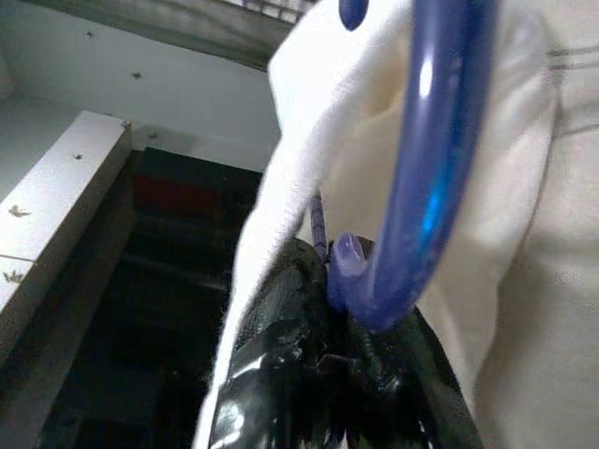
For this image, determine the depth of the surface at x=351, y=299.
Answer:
about 6.5 centimetres
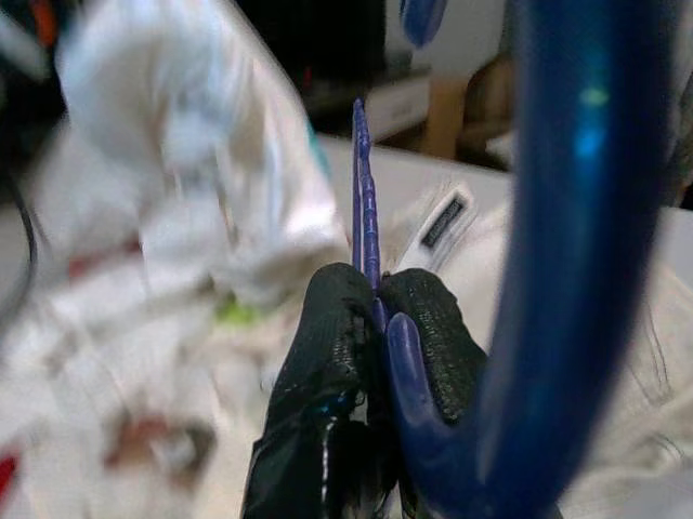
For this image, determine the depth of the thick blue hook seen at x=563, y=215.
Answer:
about 5.8 centimetres
